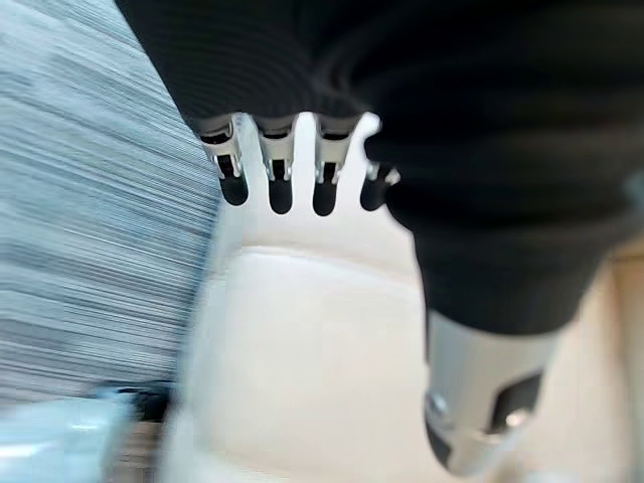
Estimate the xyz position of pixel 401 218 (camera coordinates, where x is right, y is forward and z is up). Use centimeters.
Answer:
(1.5, 6.6, 0.9)

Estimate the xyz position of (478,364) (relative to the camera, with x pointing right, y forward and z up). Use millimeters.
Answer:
(35, 74, -24)

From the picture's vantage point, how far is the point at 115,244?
21.60 inches

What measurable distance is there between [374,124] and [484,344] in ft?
0.73

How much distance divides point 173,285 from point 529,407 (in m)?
0.61

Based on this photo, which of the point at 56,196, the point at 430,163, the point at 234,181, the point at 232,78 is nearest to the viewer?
the point at 430,163

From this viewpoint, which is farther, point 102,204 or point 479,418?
point 102,204

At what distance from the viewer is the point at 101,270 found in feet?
1.76

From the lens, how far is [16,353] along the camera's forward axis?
47.6 centimetres

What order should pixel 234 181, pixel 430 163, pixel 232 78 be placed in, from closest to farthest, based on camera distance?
1. pixel 430 163
2. pixel 232 78
3. pixel 234 181

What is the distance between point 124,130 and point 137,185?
102 millimetres

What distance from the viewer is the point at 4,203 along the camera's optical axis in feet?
1.60

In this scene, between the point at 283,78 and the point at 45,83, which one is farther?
the point at 45,83

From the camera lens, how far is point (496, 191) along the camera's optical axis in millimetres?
50

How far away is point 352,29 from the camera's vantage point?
5.0 centimetres

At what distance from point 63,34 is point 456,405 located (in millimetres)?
800

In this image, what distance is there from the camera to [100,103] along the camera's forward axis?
557mm

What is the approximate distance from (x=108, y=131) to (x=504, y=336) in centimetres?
69.6

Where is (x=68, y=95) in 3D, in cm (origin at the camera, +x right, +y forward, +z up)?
(-44.5, 53.8, 28.2)

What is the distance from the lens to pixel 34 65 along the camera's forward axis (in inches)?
20.44

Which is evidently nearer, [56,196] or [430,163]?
[430,163]

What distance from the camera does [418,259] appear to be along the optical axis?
0.233 ft

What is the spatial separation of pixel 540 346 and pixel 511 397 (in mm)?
20
